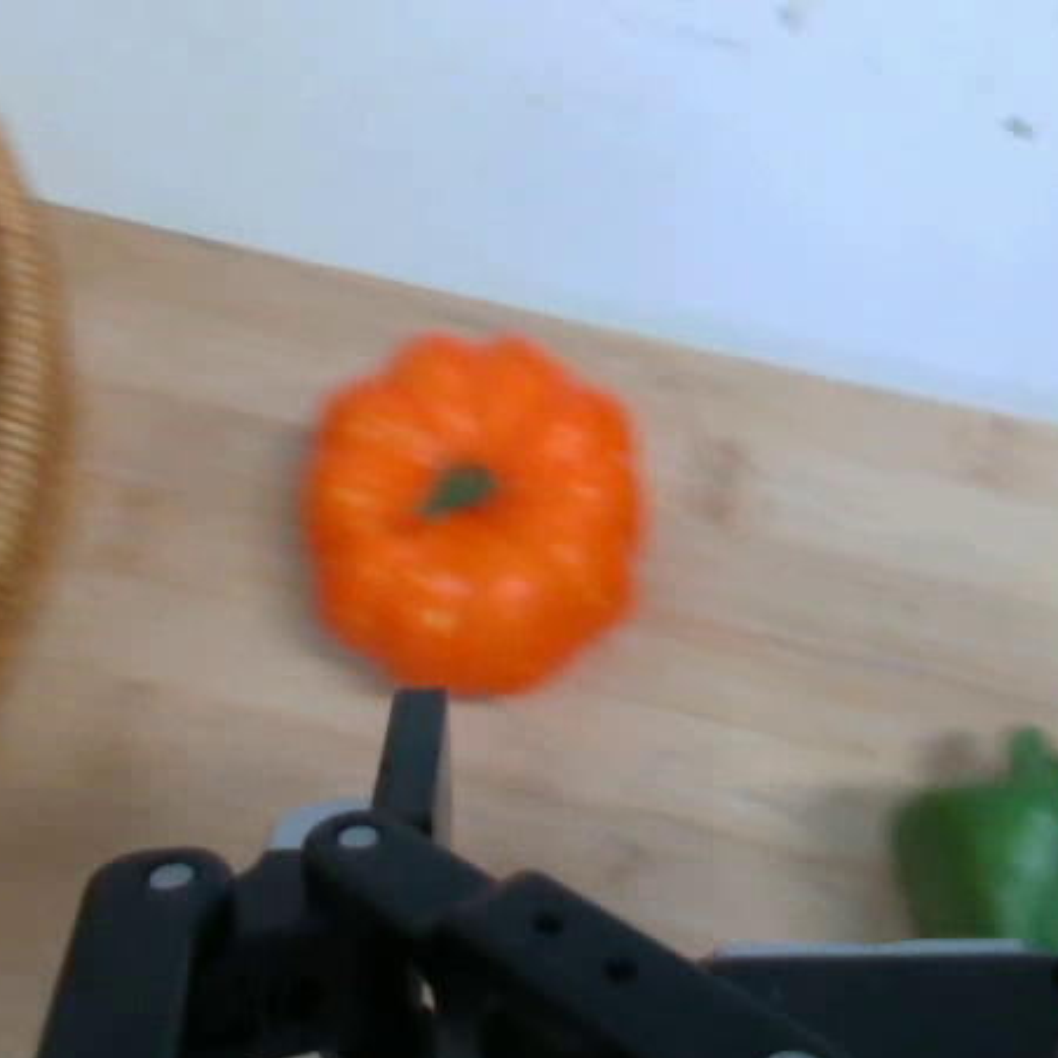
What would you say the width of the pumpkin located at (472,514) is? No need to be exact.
Roughly 8 centimeters.
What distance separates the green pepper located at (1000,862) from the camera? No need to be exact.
Roughly 26 centimeters.
